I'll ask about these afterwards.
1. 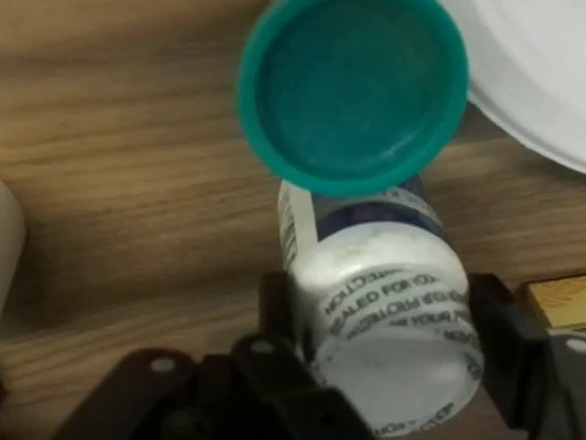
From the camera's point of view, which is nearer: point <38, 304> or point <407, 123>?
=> point <407, 123>
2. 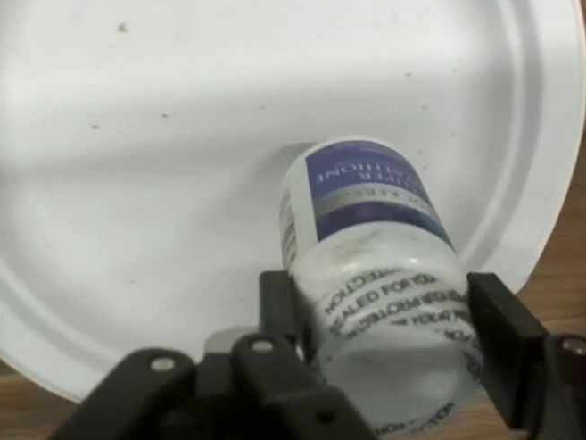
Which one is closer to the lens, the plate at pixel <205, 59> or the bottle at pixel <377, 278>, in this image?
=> the bottle
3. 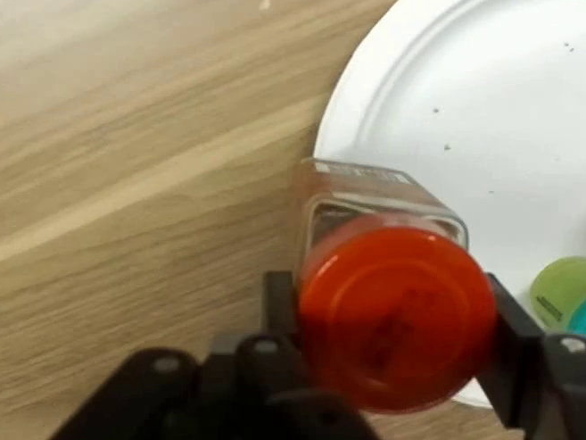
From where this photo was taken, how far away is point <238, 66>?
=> roughly 285 millimetres
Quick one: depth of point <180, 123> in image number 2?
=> roughly 217 millimetres
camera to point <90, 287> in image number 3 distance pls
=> roughly 312 millimetres
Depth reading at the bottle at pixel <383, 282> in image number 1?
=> roughly 144 millimetres
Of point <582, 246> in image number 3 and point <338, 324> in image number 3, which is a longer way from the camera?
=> point <582, 246> in image number 3
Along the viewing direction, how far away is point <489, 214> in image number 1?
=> roughly 228 millimetres
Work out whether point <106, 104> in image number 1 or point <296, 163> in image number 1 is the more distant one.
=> point <106, 104> in image number 1
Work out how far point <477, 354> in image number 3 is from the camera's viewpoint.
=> roughly 146 millimetres
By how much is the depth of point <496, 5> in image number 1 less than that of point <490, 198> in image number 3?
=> 127 millimetres
